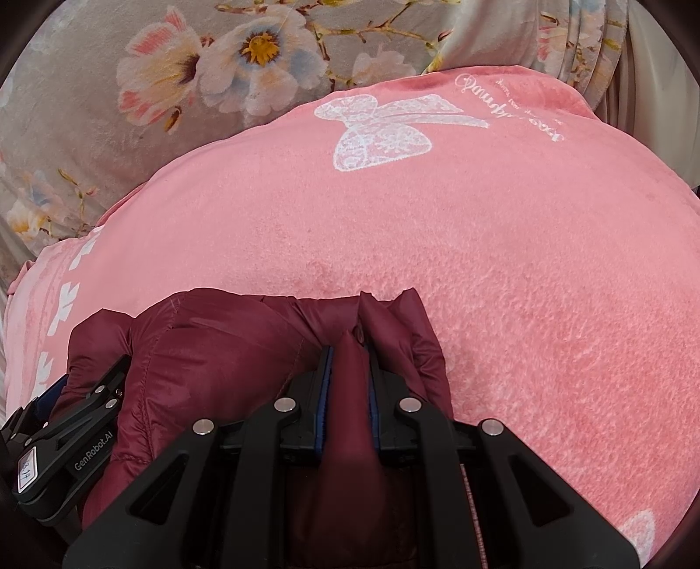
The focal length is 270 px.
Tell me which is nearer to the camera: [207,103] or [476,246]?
[476,246]

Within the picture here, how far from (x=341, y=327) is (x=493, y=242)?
10.6 cm

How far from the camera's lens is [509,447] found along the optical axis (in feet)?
0.174

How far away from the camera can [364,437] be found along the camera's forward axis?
0.068 metres

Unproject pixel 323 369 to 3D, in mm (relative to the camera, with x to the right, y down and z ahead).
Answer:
(-10, 32, 96)

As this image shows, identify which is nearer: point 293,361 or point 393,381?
point 393,381

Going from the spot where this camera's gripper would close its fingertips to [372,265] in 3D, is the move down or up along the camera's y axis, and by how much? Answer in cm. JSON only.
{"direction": "up", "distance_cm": 4.7}

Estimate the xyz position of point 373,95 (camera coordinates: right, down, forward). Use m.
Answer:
(0.040, -0.322, 0.378)

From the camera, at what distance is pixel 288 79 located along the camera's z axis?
35.2cm

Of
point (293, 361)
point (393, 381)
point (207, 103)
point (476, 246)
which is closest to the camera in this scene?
point (393, 381)

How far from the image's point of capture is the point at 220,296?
116mm

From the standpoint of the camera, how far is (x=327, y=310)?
122 millimetres

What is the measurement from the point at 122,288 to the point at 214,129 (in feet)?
1.061

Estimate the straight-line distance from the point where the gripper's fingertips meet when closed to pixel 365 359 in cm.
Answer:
2.9

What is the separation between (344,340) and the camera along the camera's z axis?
0.111 meters

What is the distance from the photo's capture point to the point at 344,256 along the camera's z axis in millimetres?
169

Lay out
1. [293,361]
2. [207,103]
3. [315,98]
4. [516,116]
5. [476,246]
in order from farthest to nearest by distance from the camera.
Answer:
[315,98] → [207,103] → [516,116] → [476,246] → [293,361]

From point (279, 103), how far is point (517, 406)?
0.515 m

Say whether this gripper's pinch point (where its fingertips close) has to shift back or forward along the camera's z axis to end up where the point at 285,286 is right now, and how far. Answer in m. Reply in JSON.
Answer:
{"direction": "forward", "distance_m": 0.036}

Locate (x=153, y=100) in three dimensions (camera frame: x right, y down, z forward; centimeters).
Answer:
(-31.9, -29.8, 26.9)

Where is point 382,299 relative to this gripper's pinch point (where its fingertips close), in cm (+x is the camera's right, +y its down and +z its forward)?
(1.6, -2.8, 1.2)

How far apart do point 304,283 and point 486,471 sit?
0.451 feet

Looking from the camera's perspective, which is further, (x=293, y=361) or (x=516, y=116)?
(x=516, y=116)

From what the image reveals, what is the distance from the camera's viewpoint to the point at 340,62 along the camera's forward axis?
348 millimetres

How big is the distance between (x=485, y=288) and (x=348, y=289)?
75 mm

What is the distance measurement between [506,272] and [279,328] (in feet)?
0.399

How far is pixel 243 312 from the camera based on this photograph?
113 mm
